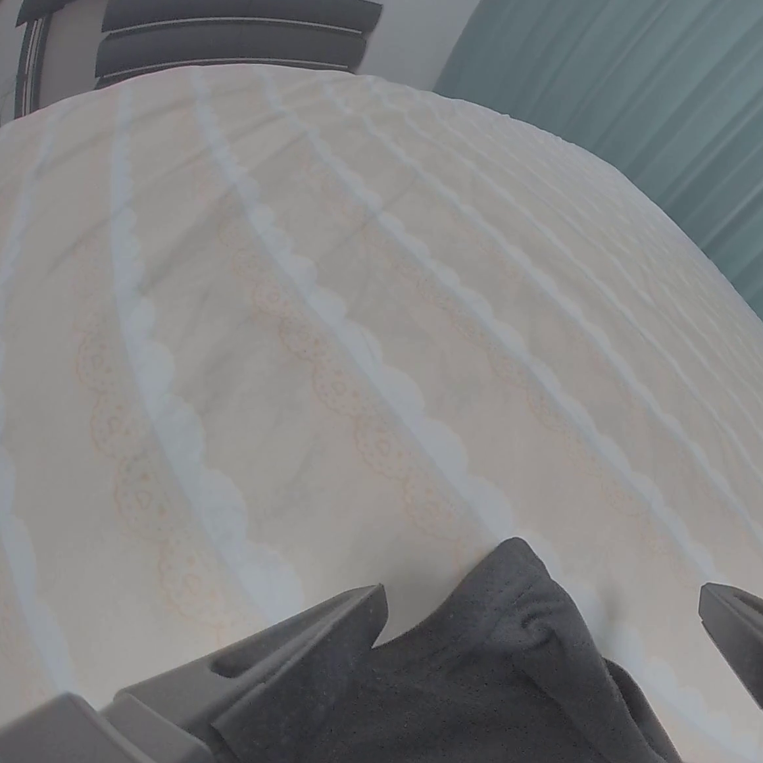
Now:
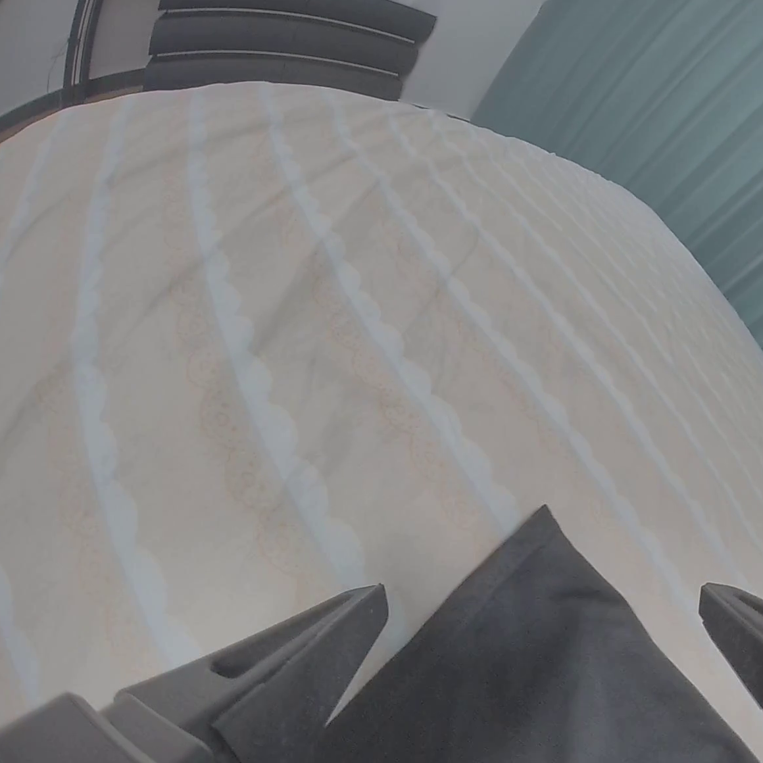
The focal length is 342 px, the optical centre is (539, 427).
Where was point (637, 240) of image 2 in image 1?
[604, 192]
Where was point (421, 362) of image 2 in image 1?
[336, 287]
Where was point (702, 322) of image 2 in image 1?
[681, 269]
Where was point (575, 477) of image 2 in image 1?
[540, 411]
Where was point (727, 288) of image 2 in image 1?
[705, 244]
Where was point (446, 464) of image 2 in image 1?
[361, 397]
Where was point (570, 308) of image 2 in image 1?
[527, 242]
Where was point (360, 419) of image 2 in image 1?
[252, 350]
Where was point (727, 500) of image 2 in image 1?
[731, 443]
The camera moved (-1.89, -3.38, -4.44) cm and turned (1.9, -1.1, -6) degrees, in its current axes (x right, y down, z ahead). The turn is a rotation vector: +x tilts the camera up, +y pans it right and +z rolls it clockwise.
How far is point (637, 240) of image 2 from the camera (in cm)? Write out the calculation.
In image 1: (604, 192)
Lens distortion: too large to triangulate
Estimated depth ≈ 61.7 cm
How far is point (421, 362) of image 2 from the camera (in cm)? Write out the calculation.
In image 1: (336, 287)
Lens distortion: too large to triangulate
Estimated depth ≈ 18.9 cm
